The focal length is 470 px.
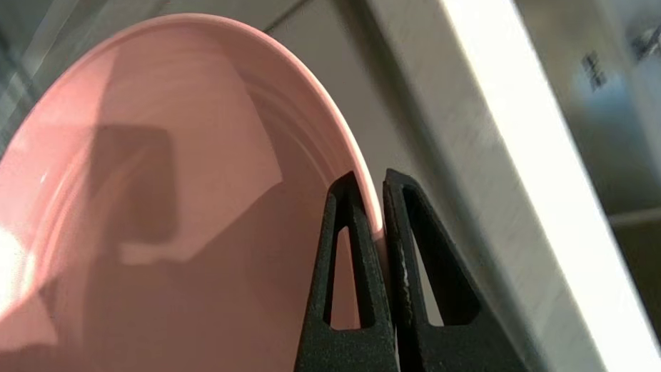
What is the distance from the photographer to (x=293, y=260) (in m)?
0.157

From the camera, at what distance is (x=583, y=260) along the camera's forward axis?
29.2 cm

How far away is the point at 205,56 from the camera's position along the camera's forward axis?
17.5 centimetres

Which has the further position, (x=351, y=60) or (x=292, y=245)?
(x=351, y=60)

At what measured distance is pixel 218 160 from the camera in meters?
0.180

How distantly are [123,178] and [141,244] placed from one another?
1.16 inches

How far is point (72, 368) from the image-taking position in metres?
0.201

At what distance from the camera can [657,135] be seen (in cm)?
63.8

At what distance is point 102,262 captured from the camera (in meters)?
0.207

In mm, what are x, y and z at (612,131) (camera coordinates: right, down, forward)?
(408, -80, 663)

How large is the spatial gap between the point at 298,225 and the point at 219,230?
0.038 m

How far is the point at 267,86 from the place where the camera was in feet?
0.534

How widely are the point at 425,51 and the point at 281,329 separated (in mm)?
185

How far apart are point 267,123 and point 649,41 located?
2.076 ft

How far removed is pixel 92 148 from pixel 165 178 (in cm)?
3.9

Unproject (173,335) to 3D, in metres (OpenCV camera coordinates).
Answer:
(-0.063, 0.060, 0.185)

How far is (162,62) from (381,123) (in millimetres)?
186

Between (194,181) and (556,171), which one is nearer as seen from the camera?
(194,181)

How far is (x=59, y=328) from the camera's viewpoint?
206 mm

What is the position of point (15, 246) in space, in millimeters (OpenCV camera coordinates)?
(-138, 27, 203)

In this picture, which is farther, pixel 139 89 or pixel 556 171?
pixel 556 171
